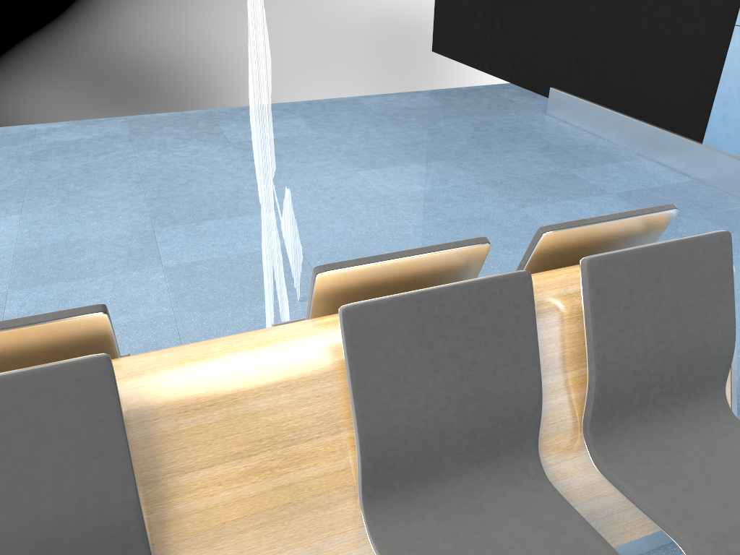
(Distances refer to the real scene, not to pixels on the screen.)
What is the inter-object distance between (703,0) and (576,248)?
12.9 ft

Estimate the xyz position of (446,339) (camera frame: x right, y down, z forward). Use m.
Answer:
(0.18, 0.14, 1.49)

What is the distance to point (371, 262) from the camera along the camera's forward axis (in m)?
1.60

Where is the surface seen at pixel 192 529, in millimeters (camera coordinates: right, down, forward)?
(-390, 554, 1409)

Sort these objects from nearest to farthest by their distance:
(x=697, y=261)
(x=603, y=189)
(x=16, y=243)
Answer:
(x=697, y=261) → (x=16, y=243) → (x=603, y=189)

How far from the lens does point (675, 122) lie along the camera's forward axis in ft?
17.0

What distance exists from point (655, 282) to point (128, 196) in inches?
138

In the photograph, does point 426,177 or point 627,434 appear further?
point 426,177

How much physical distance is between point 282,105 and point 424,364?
205 inches

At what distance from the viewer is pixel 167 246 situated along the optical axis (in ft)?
11.8

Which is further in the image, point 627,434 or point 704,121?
point 704,121

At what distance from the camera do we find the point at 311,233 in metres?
3.77

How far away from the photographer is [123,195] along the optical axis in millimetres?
4235

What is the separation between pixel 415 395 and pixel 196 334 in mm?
1639

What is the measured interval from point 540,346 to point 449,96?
17.7 ft

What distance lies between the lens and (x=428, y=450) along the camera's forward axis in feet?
5.00

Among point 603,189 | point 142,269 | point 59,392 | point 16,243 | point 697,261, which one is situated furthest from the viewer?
point 603,189

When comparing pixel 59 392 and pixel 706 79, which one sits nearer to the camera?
pixel 59 392

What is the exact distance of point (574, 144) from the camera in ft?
17.3

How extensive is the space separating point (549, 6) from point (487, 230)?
3636 mm

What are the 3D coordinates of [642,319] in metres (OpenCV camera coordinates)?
(0.72, 0.11, 1.69)

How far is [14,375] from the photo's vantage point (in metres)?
1.19

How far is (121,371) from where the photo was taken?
1.37 metres
